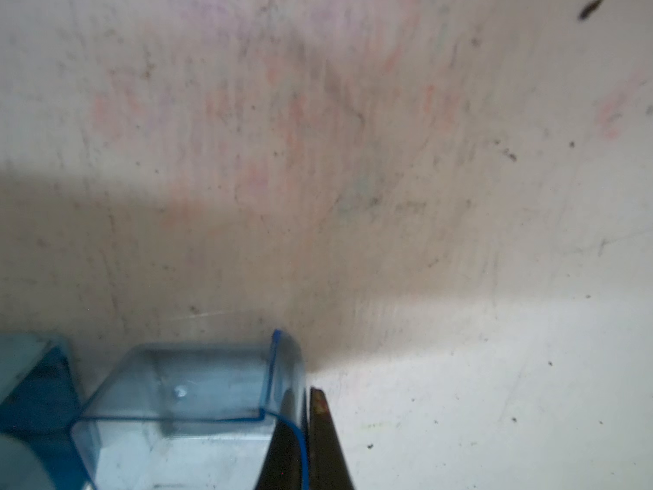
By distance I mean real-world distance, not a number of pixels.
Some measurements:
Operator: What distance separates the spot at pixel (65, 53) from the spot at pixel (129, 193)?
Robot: around 3.0 cm
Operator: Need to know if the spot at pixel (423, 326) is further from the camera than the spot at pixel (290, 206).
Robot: yes
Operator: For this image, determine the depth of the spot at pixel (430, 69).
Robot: around 7.9 cm
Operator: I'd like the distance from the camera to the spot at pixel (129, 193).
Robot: around 7.2 cm
